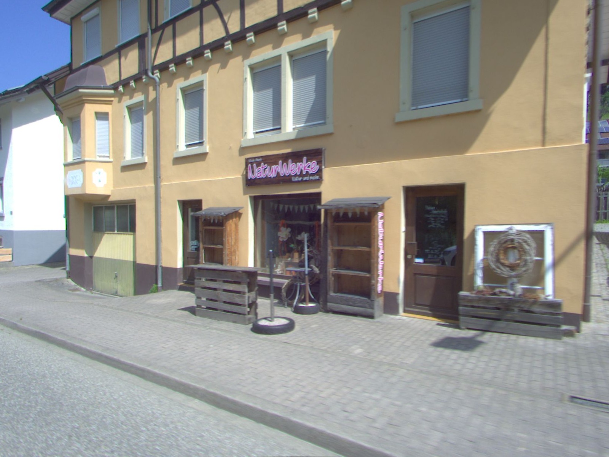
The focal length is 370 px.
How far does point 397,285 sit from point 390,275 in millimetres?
183

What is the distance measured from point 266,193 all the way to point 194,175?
241 centimetres

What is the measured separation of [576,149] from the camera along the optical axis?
4.91 m

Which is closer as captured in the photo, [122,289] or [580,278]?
[580,278]

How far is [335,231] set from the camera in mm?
6705

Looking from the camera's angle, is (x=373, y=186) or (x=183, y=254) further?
(x=183, y=254)

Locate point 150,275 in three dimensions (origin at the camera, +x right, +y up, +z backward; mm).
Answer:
(-4338, -1276, -10414)

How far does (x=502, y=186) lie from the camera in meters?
5.40

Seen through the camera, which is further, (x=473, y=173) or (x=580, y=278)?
(x=473, y=173)

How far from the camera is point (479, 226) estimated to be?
554 cm

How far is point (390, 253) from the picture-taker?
20.9 ft

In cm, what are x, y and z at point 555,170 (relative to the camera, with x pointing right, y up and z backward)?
(331, 74, -504)

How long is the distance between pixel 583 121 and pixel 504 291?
2316mm

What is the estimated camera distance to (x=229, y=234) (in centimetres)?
802

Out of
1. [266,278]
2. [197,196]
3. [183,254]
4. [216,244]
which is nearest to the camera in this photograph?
[266,278]

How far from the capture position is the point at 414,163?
610cm

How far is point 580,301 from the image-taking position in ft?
16.0

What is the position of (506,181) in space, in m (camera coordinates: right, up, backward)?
(2.85, 0.65, -5.38)

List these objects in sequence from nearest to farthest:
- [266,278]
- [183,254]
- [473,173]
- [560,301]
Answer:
[560,301] → [473,173] → [266,278] → [183,254]

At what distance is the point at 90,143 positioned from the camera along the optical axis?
11383mm

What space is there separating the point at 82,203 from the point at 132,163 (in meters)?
3.33

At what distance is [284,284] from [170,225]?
160 inches

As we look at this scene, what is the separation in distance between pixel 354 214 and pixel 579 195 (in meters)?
3.16
